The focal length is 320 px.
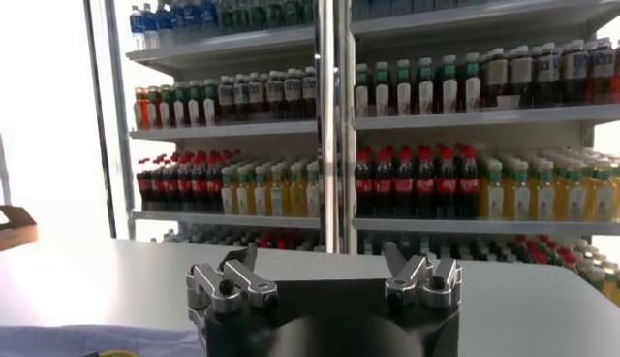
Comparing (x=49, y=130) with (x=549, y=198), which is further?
(x=49, y=130)

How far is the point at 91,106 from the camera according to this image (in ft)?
7.203

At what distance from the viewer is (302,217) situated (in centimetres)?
119.7

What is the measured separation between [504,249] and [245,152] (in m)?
1.198

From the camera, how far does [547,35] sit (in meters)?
1.201

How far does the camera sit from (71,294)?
52.5 centimetres

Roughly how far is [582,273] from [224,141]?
154.0 centimetres

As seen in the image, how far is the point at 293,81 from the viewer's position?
120.7 centimetres

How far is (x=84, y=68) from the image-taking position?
215.6cm

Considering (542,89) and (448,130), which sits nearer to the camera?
(542,89)

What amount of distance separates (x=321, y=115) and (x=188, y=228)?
0.994 meters

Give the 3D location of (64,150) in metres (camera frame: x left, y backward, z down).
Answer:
(1.818, -2.323, -0.229)

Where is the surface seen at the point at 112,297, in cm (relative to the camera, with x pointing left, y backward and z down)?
(32.2, -51.1, 18.4)

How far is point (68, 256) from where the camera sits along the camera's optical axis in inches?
27.45

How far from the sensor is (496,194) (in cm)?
103.1

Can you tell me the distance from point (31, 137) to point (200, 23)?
6.551 ft

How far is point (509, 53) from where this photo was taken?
1020 mm

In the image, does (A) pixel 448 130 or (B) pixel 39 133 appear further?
(B) pixel 39 133

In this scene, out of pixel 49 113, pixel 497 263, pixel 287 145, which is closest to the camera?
pixel 497 263

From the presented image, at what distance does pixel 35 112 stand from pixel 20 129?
0.700 feet

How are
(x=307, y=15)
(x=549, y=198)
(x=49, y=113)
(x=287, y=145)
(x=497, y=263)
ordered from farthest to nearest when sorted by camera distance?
(x=49, y=113)
(x=287, y=145)
(x=307, y=15)
(x=549, y=198)
(x=497, y=263)

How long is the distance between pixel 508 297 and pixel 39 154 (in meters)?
3.061

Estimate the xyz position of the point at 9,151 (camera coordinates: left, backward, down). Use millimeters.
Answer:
(2358, -2472, -236)
